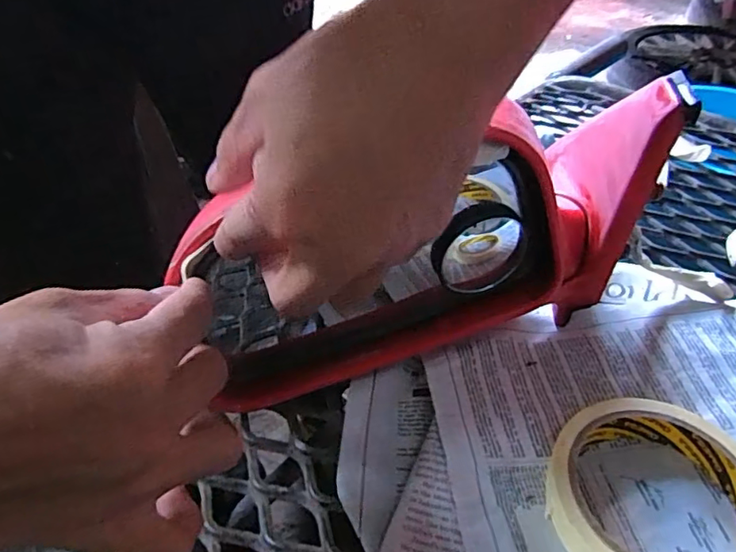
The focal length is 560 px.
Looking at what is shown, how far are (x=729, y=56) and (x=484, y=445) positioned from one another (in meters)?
1.876

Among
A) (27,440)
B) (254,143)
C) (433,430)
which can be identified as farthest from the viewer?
(433,430)

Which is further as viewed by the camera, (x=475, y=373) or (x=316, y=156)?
(x=475, y=373)

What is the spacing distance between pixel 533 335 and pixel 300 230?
0.686 ft

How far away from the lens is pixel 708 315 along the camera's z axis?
335 millimetres

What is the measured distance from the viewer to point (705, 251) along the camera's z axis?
0.408 metres

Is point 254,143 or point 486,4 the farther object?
point 254,143

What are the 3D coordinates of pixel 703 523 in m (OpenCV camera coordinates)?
(0.153, 0.112, 0.240)

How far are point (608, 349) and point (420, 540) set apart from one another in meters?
0.164

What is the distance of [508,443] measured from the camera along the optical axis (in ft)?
0.896

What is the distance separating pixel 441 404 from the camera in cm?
28.4

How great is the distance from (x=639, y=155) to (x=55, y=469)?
0.251 meters

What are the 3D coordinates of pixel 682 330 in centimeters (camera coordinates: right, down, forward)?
(19.3, 3.3, 32.8)

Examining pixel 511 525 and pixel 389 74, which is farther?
pixel 511 525

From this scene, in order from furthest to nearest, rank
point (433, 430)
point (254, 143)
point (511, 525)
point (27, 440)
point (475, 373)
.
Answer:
point (475, 373) > point (433, 430) > point (511, 525) > point (254, 143) > point (27, 440)

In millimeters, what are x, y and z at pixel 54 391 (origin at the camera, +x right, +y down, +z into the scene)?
(-86, 32, 160)

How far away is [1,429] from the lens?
0.514 ft

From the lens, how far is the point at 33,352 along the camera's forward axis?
16.3cm

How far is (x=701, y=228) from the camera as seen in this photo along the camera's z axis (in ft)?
1.383

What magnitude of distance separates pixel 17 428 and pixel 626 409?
0.249 metres

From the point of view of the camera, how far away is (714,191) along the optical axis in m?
0.460

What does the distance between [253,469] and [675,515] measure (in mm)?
199

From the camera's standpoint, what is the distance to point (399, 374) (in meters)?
0.311
